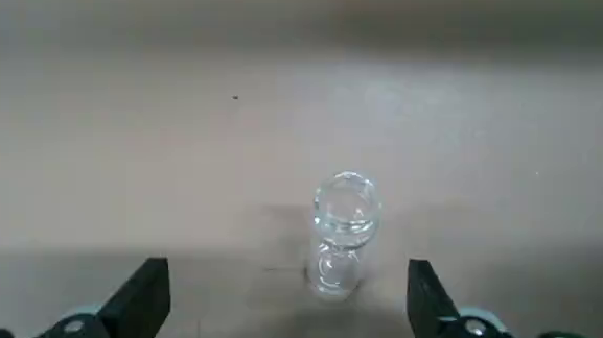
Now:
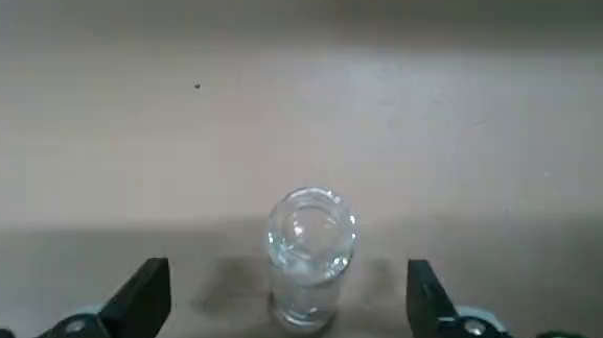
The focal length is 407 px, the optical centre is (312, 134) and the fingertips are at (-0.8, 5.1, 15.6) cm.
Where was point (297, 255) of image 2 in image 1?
[336, 220]
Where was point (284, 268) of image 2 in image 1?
[324, 232]
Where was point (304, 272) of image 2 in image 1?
[341, 236]
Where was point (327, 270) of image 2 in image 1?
[359, 235]
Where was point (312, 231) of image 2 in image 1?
[347, 204]
